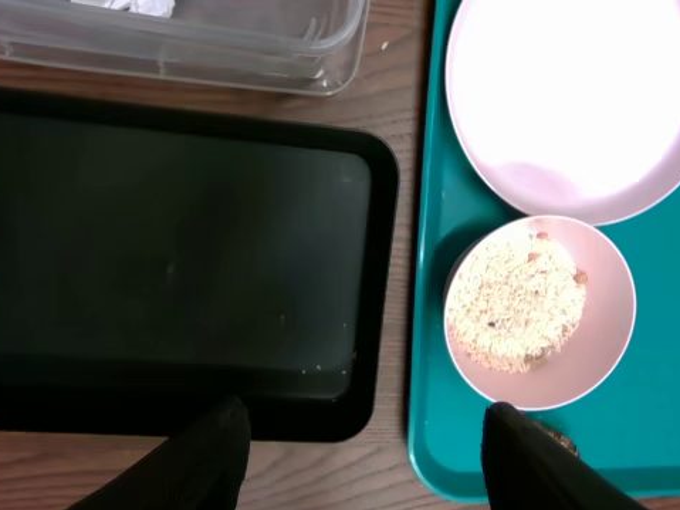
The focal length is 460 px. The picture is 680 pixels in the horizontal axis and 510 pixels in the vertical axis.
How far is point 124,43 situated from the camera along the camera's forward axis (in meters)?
0.274

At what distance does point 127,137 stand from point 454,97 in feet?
0.658

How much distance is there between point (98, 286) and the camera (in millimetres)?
297

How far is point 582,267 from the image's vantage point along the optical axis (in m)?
0.296

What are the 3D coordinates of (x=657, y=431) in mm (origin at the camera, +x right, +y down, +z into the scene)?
(244, 135, 336)

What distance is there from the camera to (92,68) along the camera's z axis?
0.278 meters

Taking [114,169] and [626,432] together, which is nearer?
[114,169]

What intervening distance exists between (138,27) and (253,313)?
18.0 centimetres

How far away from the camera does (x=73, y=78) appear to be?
281mm

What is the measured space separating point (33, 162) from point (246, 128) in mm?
128

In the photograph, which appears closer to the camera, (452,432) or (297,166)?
(297,166)

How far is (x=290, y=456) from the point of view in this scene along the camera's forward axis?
0.323 m

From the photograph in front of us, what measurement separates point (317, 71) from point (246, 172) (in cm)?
7.6

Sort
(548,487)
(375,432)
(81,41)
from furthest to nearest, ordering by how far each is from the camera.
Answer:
1. (375,432)
2. (81,41)
3. (548,487)

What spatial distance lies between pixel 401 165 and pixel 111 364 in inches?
8.94

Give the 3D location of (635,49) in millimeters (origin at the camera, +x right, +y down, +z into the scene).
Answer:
(193, -135, 288)

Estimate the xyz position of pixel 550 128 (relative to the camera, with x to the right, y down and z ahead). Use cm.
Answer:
(13.9, -8.3, 29.6)

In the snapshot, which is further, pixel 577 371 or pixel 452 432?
pixel 452 432

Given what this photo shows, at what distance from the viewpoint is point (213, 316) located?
11.95 inches

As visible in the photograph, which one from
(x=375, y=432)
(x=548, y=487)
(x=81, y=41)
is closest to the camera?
(x=548, y=487)

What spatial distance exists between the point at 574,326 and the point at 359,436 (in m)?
0.167

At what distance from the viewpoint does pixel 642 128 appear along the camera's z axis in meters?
0.297

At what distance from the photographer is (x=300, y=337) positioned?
30.9 centimetres
